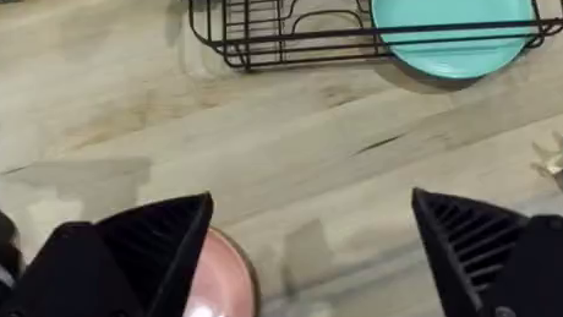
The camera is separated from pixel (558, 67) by 50.3 centimetres.
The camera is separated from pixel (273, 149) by 50.3 centimetres.
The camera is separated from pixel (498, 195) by 47.0 centimetres.
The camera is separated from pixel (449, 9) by 51.3 centimetres.
